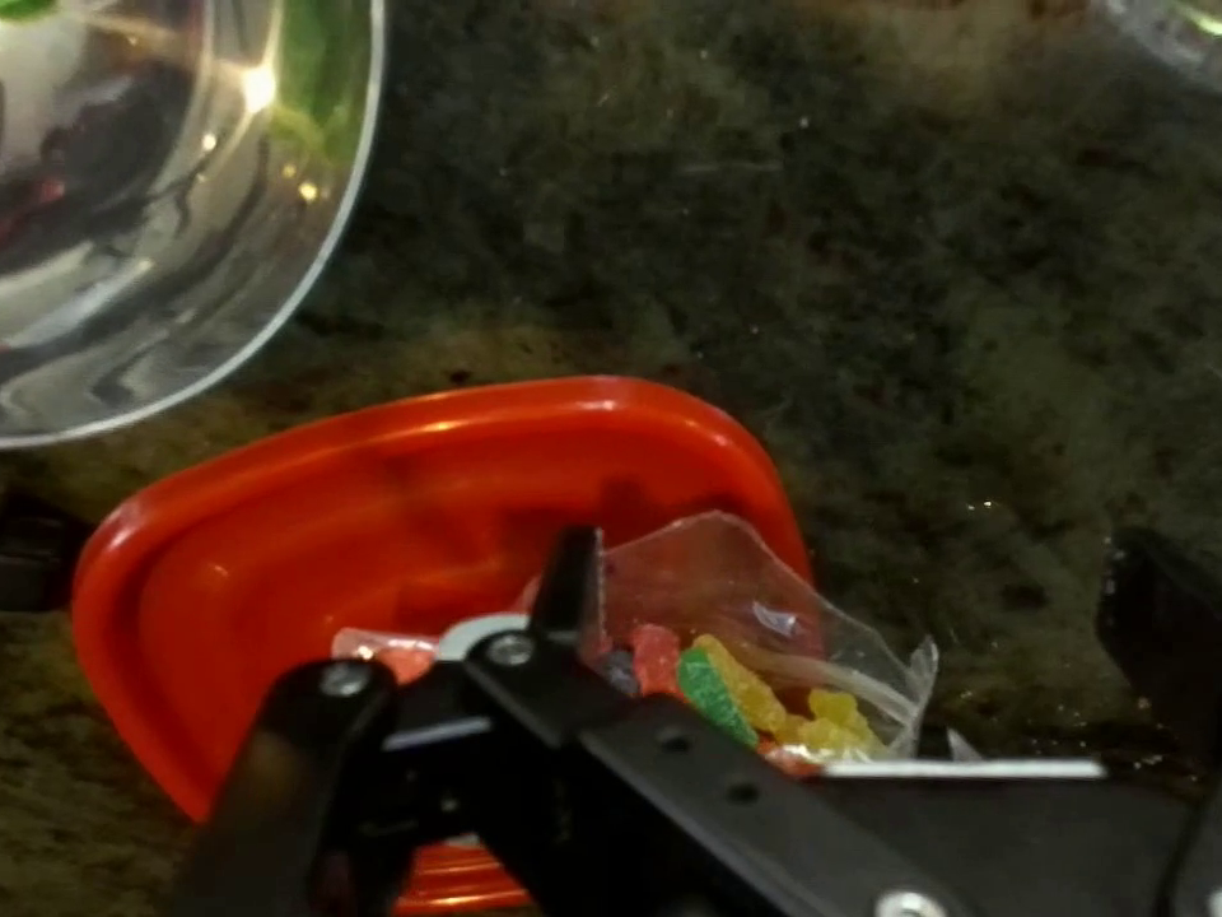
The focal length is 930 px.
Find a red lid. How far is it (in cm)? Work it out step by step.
Location: (280, 547)
Opposite edges: (92, 684), (740, 425)
Size in the image = √((740 − 92)² + (684 − 425)²) = 698 px
True size ≈ 14.4 cm
Distance from the camera = focal length × true size ÷ size in the image = 930 × 14.4 ÷ 698 = 19.2 cm
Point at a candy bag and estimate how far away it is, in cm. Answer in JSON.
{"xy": [738, 611], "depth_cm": 20.0}
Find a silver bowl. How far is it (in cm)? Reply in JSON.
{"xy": [153, 301], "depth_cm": 12.1}
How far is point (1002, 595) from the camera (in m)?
0.231
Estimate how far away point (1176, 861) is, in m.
0.074
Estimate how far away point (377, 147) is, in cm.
16.2
